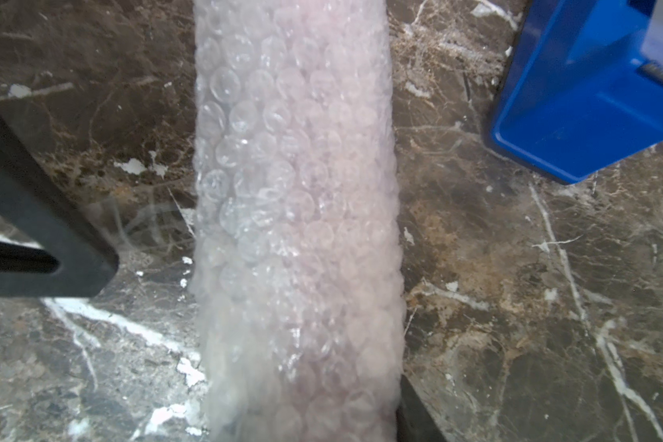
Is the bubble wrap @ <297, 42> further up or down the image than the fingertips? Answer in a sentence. The bubble wrap @ <297, 42> is further up in the image.
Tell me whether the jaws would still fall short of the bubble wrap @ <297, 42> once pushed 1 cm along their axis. yep
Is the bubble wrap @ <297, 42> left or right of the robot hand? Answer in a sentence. Relative to my fingers, the bubble wrap @ <297, 42> is on my left.
